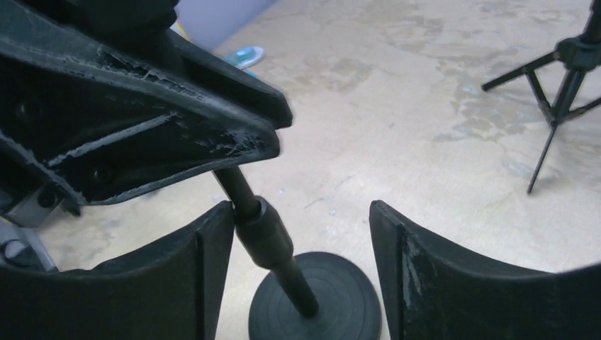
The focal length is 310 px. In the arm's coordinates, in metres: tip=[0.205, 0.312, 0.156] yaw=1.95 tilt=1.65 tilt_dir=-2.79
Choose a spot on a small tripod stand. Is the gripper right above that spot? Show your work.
Small tripod stand: at (577, 52)
Going straight down, the gripper lands at: (303, 206)
Error right in the picture: about 0.211 m
Error up in the picture: about 0.146 m
Picture right, in the arm's axes = (cos(yaw), sin(yaw)) = (cos(1.95), sin(1.95)) = (-0.370, 0.929)
Picture up, in the arm's axes = (-sin(yaw), cos(yaw)) = (-0.929, -0.370)
Move = error right * picture right + error up * picture up = 0.211 * (-0.370, 0.929) + 0.146 * (-0.929, -0.370) = (-0.214, 0.142) m
Target = tip + move = (0.205, 0.312) + (-0.214, 0.142) = (-0.009, 0.454) m
Length of the move = sqrt((-0.214)^2 + 0.142^2) = 0.257 m
Lined up (within 0.02 m)? 0.257 >= 0.02, so no
